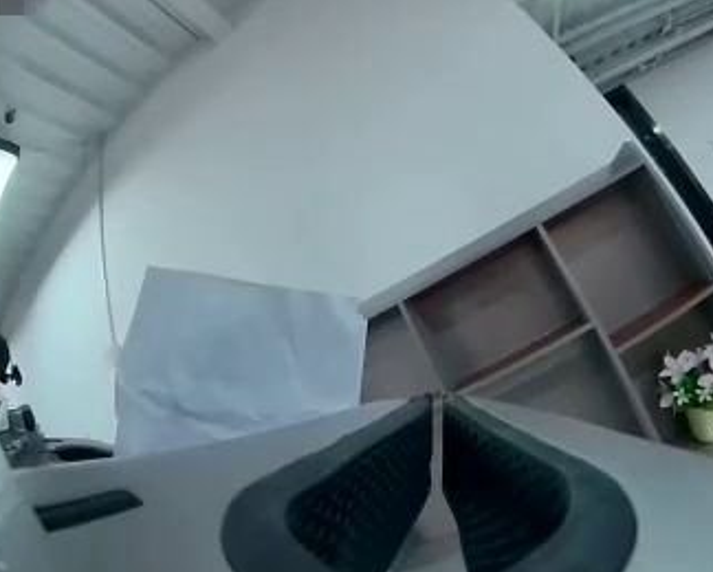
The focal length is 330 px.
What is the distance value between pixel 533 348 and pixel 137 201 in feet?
5.407

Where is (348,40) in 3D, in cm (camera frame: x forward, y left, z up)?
(96.0, 6.6, 81.9)

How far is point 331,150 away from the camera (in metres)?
0.941

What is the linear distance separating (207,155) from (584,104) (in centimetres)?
127.7

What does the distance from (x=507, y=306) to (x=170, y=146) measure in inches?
57.93

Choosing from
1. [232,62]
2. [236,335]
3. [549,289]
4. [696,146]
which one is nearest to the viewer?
[236,335]

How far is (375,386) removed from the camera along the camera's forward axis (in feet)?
2.702

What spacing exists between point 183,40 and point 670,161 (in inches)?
174.05

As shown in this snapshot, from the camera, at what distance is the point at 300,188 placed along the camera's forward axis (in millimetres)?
978

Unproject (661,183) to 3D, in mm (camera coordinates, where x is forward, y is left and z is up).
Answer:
(433, -563, 180)

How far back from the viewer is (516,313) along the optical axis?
0.678 metres

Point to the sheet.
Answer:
(236, 350)

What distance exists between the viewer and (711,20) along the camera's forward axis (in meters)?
1.629

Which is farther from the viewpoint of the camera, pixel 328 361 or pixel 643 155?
pixel 643 155

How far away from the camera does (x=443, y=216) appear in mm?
771

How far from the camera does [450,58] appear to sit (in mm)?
789

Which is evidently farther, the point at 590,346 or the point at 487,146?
the point at 487,146

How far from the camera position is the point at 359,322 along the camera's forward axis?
1.055 feet
